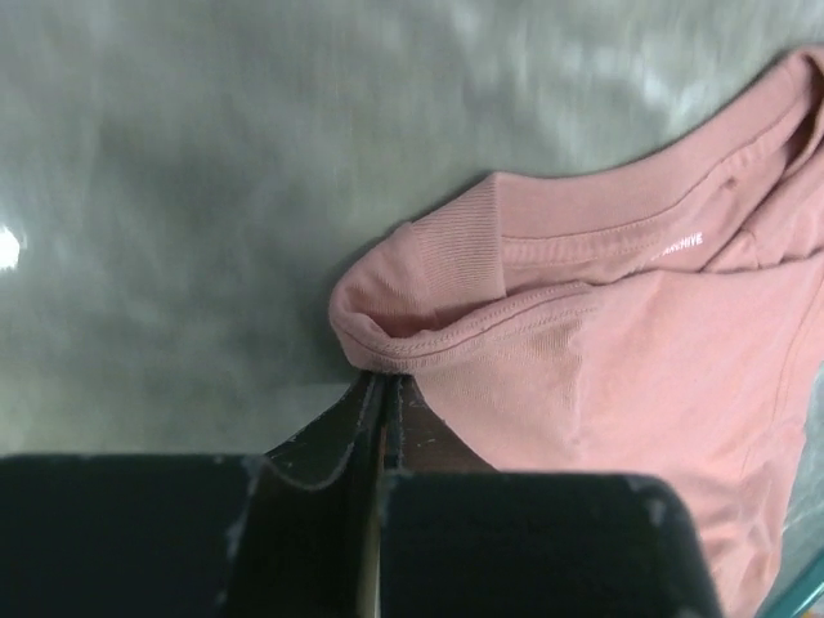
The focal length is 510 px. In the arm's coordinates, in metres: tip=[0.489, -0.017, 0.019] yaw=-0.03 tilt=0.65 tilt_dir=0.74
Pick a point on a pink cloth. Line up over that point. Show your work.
Pink cloth: pixel (613, 321)
Where the gripper would land: (385, 367)
Offset right in the picture ≈ 0.095 m
Offset up in the picture ≈ -0.005 m, after correcting for the viewing angle (in raw pixels, the point is above the landing spot)
Picture right, in the arm's axes = (cos(yaw), sin(yaw)) = (cos(-0.03), sin(-0.03)) = (1.000, -0.030)
Picture up, in the arm's axes = (-sin(yaw), cos(yaw)) = (0.030, 1.000)
Move = offset right * picture right + offset up * picture up = 0.095 * (1.000, -0.030) + (-0.005) * (0.030, 1.000) = (0.095, -0.008) m
New position = tip + move = (0.489, -0.017) + (0.095, -0.008) = (0.584, -0.025) m
Length of the move = sqrt(0.095^2 + (-0.008)^2) = 0.095 m
Lined up before the move (within 0.02 m)? 0.095 >= 0.02, so no
